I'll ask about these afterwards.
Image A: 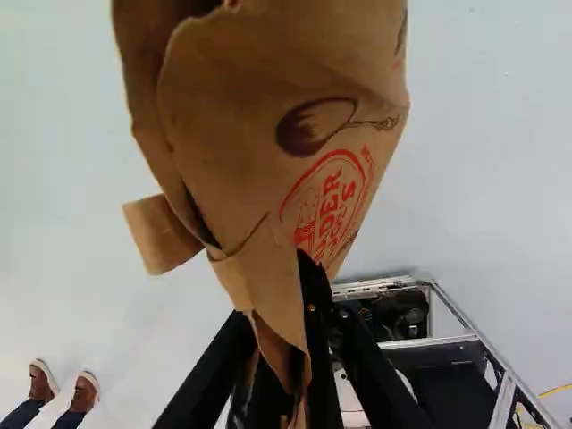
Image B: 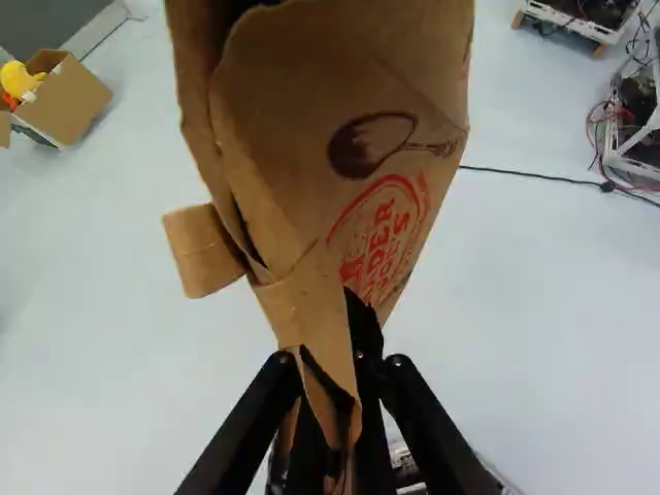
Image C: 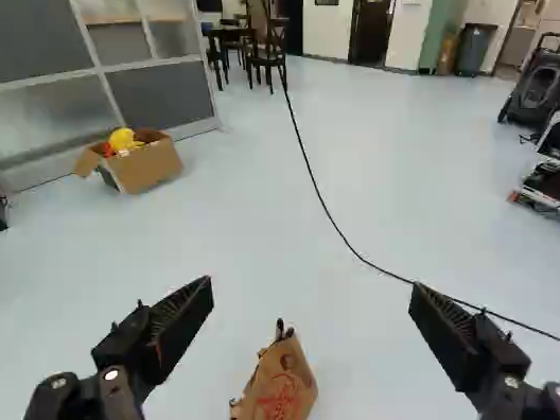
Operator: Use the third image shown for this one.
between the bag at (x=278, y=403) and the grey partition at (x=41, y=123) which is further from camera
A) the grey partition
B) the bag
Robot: A
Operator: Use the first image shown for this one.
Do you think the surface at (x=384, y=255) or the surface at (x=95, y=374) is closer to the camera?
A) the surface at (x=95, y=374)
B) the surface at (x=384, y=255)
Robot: B
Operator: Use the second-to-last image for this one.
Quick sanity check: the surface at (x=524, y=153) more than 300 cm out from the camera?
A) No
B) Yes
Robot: A
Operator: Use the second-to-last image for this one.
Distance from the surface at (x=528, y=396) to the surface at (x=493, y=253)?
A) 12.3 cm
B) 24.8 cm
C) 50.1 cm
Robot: C
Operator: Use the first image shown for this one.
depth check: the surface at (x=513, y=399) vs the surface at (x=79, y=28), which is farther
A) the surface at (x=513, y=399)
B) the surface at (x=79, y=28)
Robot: B
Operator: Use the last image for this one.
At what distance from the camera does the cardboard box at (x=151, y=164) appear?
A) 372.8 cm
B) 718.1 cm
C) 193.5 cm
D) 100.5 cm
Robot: C
